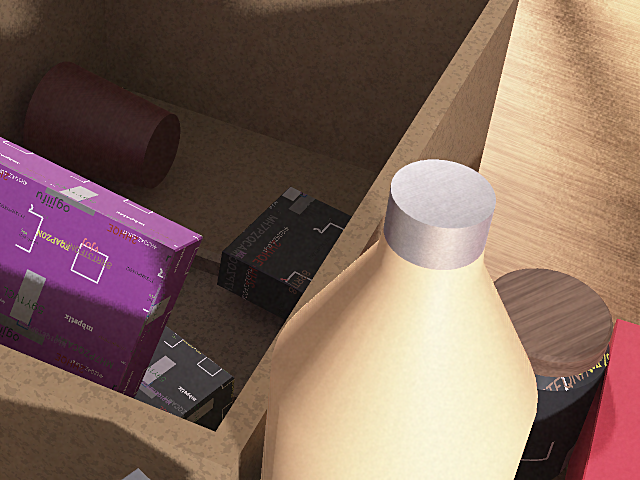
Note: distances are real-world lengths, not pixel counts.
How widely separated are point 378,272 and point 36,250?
0.743 feet

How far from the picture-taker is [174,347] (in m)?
0.583

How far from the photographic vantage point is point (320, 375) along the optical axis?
351 millimetres

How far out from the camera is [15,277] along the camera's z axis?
0.517m

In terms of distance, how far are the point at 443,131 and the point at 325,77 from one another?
196mm

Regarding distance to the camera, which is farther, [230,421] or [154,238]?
[154,238]

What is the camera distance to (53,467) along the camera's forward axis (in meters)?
0.471

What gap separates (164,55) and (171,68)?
0.43 inches

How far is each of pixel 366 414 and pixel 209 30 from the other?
0.508 metres

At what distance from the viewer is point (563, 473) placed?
644mm

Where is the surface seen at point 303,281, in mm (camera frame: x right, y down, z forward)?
(-10, 24, 669)

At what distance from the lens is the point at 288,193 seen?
0.729 metres

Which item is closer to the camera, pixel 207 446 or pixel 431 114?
pixel 207 446

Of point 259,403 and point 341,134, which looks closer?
point 259,403

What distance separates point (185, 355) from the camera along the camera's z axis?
580 mm

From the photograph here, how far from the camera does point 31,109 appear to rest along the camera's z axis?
0.742m

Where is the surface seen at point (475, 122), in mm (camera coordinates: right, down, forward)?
(95, -72, 707)

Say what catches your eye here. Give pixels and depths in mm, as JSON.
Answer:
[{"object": "cup", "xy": [99, 128], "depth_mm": 737}]
